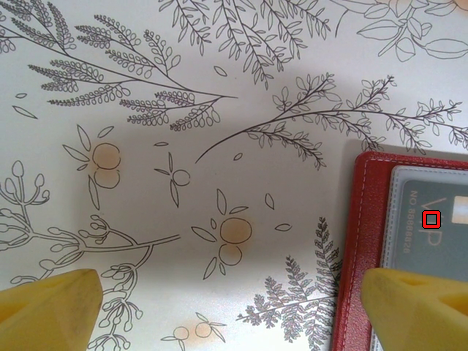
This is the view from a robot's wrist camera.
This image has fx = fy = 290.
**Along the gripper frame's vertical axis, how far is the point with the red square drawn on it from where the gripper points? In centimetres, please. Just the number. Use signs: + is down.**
-0.8

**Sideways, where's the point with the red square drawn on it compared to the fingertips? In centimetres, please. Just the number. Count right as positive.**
7.5

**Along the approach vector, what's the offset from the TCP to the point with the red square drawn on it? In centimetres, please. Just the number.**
2.4

